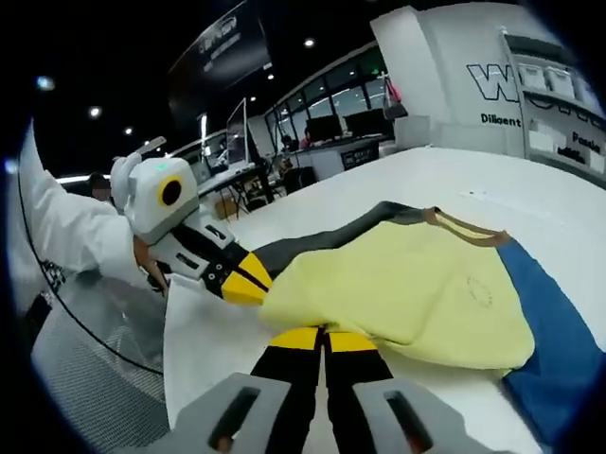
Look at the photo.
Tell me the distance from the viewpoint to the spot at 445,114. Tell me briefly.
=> Roughly 159.9 centimeters.
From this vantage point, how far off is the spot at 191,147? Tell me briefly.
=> I'd say 462.2 centimeters.
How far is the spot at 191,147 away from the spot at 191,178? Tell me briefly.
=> Best guess: 624.3 centimeters.
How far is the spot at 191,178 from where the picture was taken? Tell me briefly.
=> Depth: 15.8 centimeters.
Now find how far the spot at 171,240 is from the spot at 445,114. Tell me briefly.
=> They're about 258.9 centimeters apart.
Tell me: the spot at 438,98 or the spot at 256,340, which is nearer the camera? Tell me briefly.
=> The spot at 256,340, it seems.
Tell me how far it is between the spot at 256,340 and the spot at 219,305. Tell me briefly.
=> Looks like 9.7 centimeters.
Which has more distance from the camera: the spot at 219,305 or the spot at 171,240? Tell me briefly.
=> The spot at 219,305 lies farther out.
